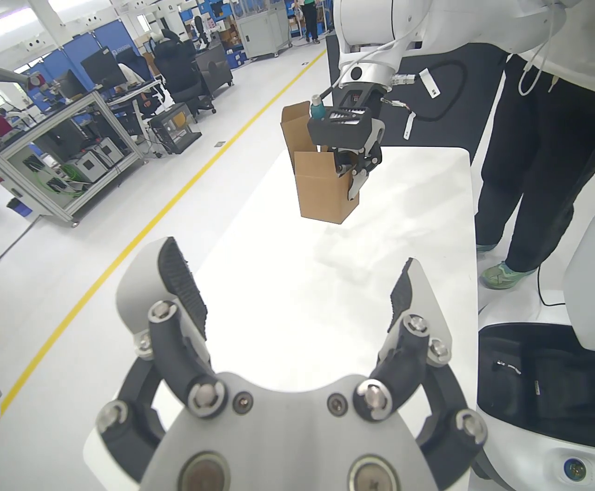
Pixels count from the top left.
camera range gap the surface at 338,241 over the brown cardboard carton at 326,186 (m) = 0.16
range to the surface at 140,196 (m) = 2.31
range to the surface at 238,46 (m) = 4.98
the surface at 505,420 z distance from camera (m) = 0.53
